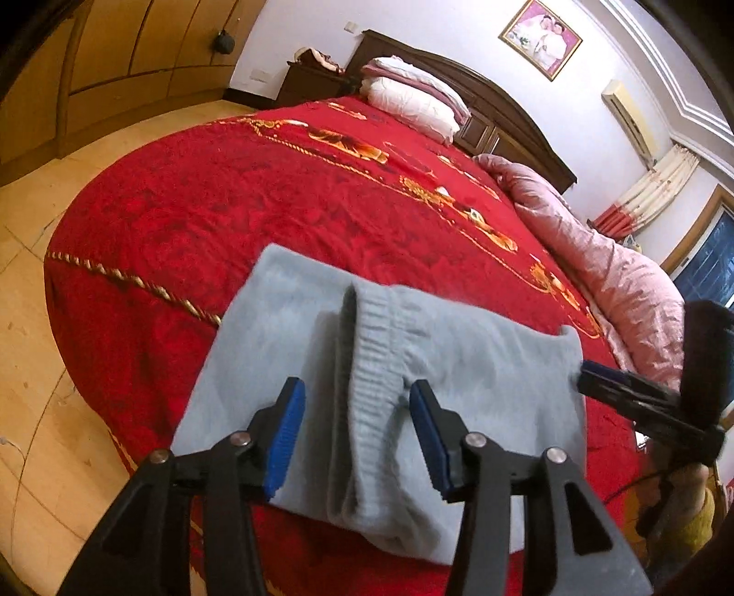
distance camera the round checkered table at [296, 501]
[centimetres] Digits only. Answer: no round checkered table visible
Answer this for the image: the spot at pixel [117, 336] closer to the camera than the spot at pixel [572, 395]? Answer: yes
